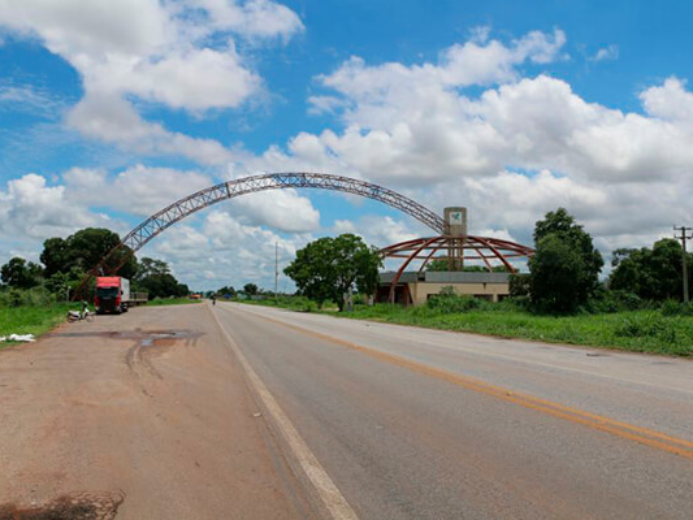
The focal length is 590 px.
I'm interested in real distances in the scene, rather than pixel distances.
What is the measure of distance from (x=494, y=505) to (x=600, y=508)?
776 mm

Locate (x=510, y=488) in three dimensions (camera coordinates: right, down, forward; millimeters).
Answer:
(1381, 1924, 5015)

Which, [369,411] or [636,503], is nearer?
[636,503]

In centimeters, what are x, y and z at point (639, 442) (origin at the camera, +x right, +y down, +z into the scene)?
(311, 194, 633)

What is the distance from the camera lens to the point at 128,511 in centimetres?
463

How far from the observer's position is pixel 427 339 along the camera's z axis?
75.5 ft

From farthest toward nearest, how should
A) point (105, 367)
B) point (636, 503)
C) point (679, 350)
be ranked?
1. point (679, 350)
2. point (105, 367)
3. point (636, 503)

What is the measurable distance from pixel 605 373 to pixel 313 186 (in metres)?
48.0

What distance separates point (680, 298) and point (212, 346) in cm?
6036

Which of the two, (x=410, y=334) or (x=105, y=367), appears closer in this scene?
(x=105, y=367)

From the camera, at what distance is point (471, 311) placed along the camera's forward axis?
1759 inches

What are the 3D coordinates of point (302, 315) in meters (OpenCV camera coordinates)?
(-4.21, 5.26, 56.45)

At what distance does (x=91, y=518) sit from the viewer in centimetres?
449

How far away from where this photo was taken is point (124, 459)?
19.9 feet

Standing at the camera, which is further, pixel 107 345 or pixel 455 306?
pixel 455 306

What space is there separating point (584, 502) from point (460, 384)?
6013 millimetres

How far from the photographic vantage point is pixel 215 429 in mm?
7491

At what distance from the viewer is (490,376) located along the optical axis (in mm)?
11781

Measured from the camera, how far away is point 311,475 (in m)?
5.52

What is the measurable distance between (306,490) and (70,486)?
2.07 metres

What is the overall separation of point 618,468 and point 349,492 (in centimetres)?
249

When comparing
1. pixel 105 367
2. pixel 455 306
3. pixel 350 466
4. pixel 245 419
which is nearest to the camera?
pixel 350 466

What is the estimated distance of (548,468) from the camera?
5491mm
